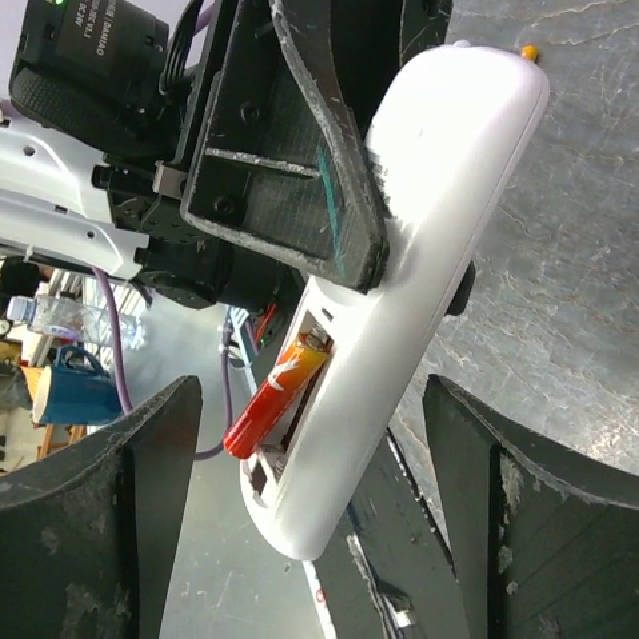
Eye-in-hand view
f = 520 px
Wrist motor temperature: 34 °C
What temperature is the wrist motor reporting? 34 °C
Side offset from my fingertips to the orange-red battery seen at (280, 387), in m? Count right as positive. -0.008
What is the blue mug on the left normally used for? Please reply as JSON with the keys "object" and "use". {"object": "blue mug", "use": "holding drinks such as coffee or tea"}
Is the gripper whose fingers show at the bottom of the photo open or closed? It is open, with a wide gap between its two fingers.
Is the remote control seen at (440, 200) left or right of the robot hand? right
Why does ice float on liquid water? Ice floats because it is less dense than liquid water.
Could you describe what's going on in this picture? A black robot gripper is holding a white handheld device with an open compartment, and a red and orange battery sits tilted in it. Two dark gripper fingers frame the bottom of the view, above a grey surface. A blue mug and a clear plastic bottle can be seen in the background on the left.
